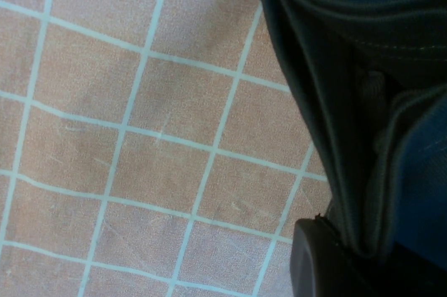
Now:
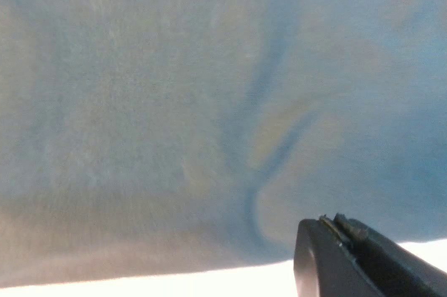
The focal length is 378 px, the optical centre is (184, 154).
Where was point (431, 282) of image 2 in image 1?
on the gripper
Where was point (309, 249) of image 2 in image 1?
on the gripper
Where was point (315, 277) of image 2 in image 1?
on the gripper
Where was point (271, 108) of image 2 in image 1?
out of view
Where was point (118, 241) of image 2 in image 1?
out of view
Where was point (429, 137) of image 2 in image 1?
out of view
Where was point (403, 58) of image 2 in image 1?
out of view
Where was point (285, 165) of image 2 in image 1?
out of view
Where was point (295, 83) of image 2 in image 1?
out of view
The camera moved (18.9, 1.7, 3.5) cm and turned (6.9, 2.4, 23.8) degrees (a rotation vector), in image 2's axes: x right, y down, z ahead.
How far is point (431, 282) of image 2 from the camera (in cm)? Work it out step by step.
Same point in image 1: it moves with the camera, so can't triangulate
Estimated depth ≈ 8.6 cm
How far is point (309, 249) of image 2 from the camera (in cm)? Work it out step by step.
Same point in image 1: it moves with the camera, so can't triangulate
Estimated depth ≈ 10.4 cm
